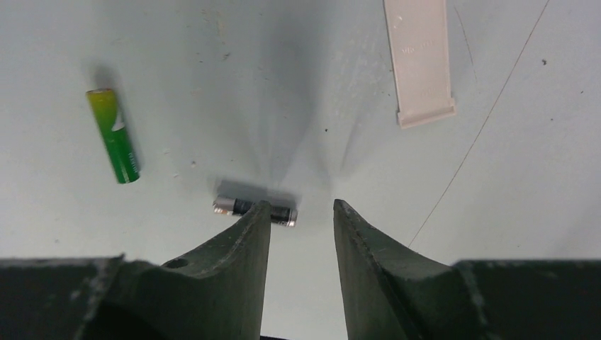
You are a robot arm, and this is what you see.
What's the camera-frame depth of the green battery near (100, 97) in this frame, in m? About 0.126 m.
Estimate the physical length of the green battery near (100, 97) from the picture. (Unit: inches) About 1.7 in.
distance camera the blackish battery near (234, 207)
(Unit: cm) About 16.2 cm.
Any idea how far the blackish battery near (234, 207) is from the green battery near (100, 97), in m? About 0.078 m.
